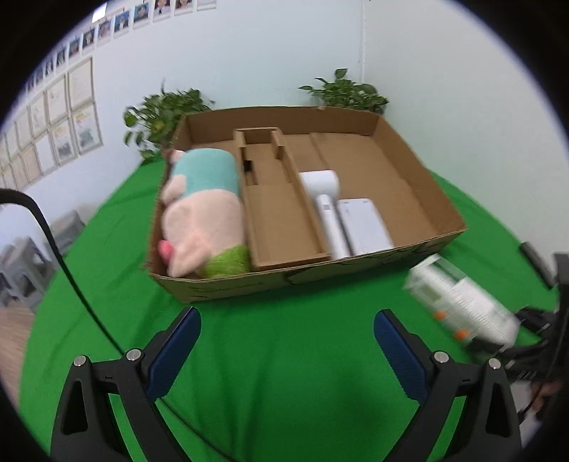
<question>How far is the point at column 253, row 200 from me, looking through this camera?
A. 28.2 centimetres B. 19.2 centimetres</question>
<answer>A.</answer>
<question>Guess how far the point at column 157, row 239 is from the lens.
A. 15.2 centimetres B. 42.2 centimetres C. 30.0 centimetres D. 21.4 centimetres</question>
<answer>D.</answer>
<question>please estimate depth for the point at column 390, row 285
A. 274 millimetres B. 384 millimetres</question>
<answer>A.</answer>
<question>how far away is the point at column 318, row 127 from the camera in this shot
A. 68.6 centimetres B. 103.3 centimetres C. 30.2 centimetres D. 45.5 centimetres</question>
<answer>D.</answer>
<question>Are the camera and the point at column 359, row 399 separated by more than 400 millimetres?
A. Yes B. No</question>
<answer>B.</answer>
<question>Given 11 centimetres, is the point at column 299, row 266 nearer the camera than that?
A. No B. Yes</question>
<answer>A.</answer>
